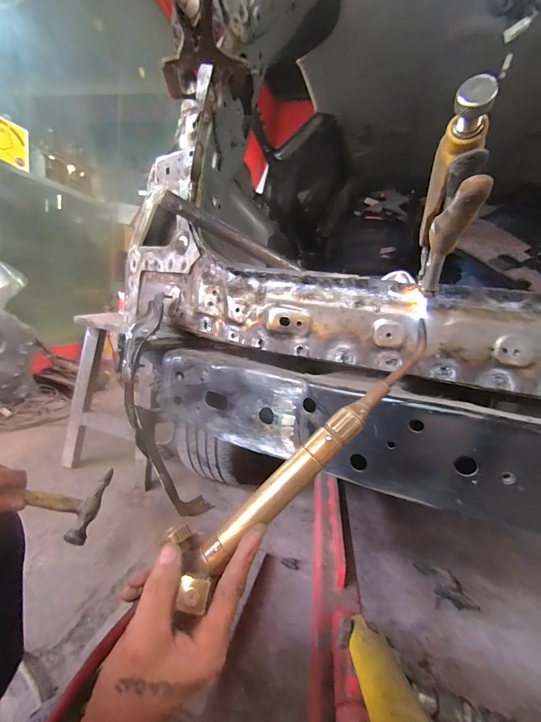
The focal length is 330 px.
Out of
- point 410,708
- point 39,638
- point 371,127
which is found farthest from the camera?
point 371,127

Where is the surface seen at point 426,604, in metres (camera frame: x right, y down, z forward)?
(0.432, 0.672, 0.922)

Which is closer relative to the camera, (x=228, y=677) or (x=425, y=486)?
(x=425, y=486)

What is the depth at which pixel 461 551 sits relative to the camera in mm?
1156

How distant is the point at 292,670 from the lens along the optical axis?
28.35 inches

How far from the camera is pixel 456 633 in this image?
0.861 metres

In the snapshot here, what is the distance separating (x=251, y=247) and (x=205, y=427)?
28.7 cm

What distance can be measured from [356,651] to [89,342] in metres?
1.117

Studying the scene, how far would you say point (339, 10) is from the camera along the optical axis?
0.930m

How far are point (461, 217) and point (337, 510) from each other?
94.9cm

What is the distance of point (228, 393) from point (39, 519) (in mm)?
945

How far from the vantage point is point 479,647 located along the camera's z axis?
852 mm

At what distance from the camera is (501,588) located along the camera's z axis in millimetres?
1032

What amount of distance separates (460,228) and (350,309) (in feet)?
0.615

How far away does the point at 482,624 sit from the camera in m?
0.890

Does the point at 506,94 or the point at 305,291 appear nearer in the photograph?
the point at 305,291

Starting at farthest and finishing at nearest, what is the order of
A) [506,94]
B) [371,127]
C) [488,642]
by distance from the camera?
[371,127] → [506,94] → [488,642]

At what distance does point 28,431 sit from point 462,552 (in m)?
1.783

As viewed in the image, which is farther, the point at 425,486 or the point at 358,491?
the point at 358,491

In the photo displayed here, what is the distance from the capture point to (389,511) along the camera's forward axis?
53.33 inches

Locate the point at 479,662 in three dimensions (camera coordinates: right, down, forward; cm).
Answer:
(51.2, 73.8, 81.6)

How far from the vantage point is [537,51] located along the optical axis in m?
1.054

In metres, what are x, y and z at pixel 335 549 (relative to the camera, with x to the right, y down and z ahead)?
(0.163, 0.472, 0.835)
